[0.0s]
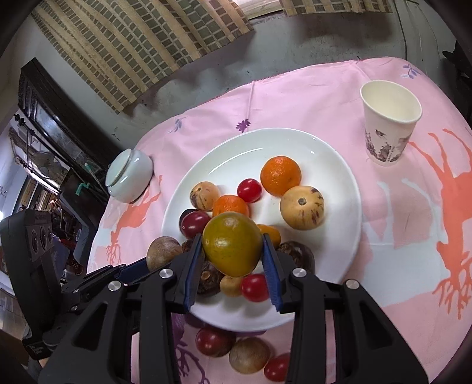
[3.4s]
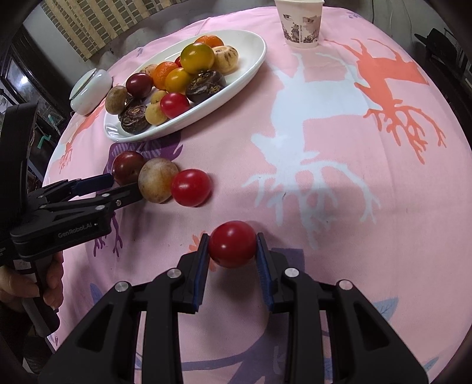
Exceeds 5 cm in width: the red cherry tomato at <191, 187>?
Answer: No
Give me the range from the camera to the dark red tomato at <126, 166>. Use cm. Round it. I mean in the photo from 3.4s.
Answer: 15 cm
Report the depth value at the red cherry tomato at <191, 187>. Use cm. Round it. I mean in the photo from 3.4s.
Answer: 14 cm
